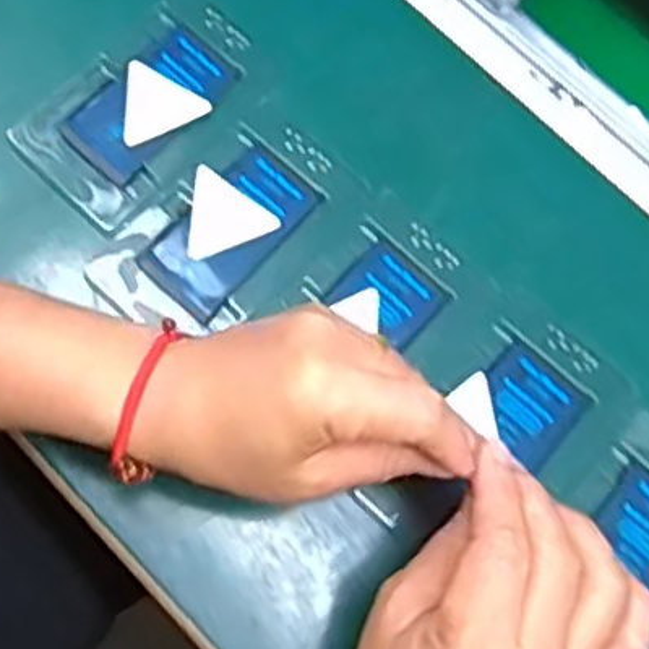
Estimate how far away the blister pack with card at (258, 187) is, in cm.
46.8
